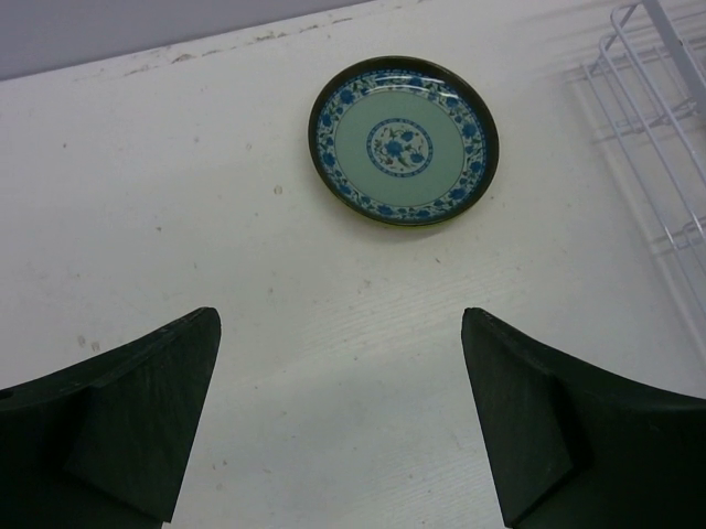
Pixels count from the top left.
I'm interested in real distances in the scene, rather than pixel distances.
Point column 435, row 476 and point column 319, row 346 sit about 12.4 cm from each other.
In terms of distance to the camera, between point column 319, row 346 and point column 313, row 75 the larger belongs to point column 313, row 75.
The camera is separated from point column 537, row 158 by 36.8 cm.
In the comparison between point column 52, row 262 and point column 180, row 431, the closer to the camera is point column 180, row 431.
